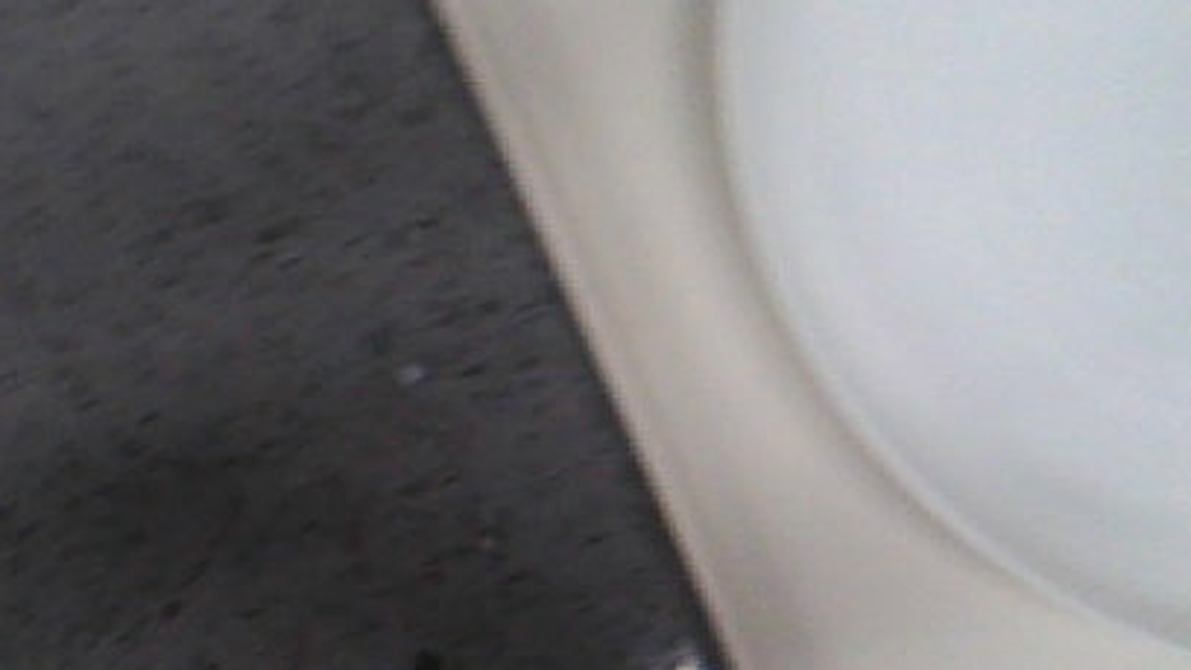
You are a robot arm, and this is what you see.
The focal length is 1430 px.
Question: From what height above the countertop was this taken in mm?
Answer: 233 mm

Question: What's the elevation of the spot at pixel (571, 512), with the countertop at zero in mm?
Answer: 0 mm

